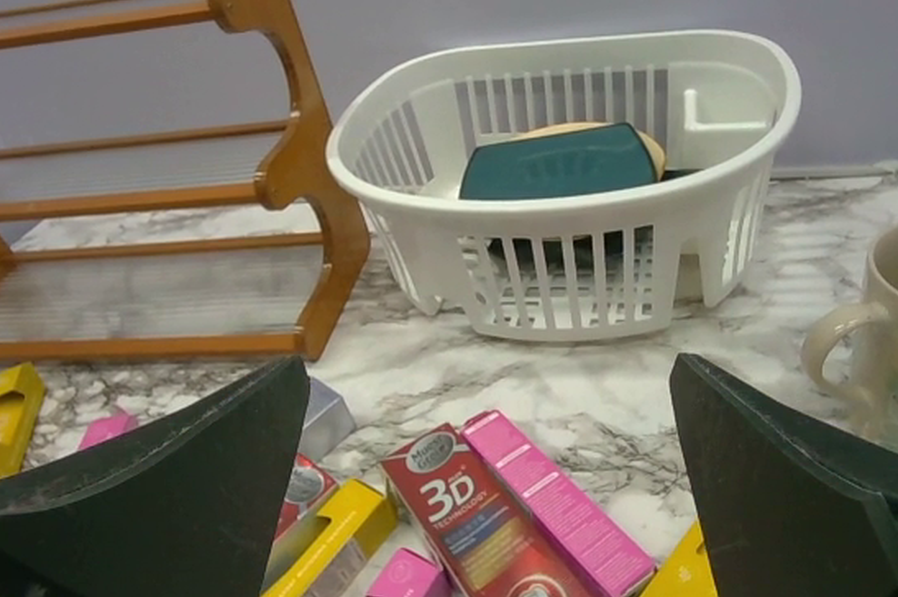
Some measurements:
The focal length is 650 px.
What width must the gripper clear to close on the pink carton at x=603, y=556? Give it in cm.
3.4 centimetres.
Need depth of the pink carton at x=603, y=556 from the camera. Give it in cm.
36.6 centimetres.
